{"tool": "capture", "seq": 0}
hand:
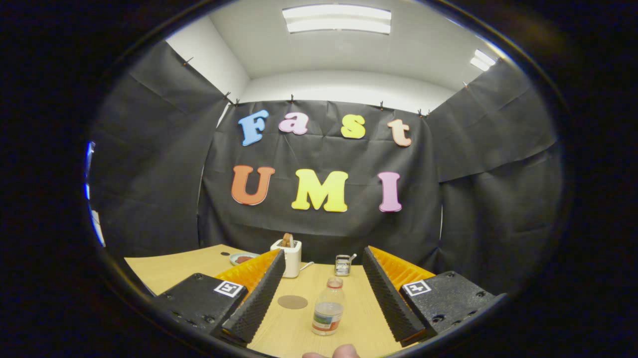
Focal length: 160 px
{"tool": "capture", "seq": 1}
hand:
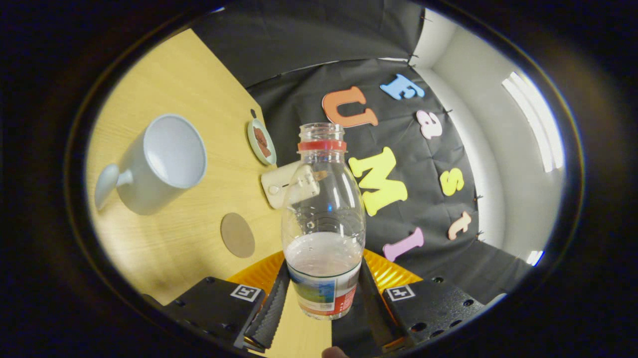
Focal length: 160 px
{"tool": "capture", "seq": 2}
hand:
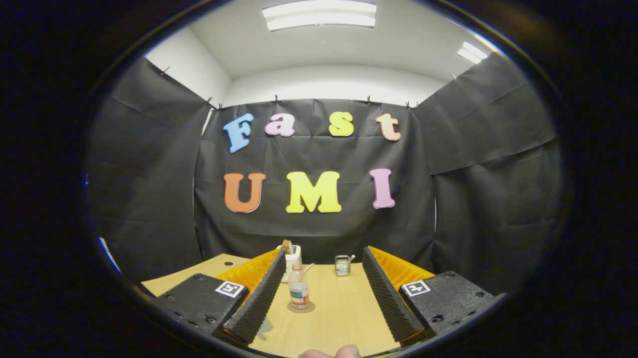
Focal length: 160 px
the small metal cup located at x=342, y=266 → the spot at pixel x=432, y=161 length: 1033 mm
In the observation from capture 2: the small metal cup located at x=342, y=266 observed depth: 707 mm
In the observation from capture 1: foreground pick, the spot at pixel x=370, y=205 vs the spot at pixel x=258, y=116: The spot at pixel x=258, y=116
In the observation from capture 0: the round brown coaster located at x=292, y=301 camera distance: 409 mm
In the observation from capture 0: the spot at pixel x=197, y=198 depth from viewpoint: 1035 mm
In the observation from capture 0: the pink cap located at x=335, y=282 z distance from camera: 258 mm
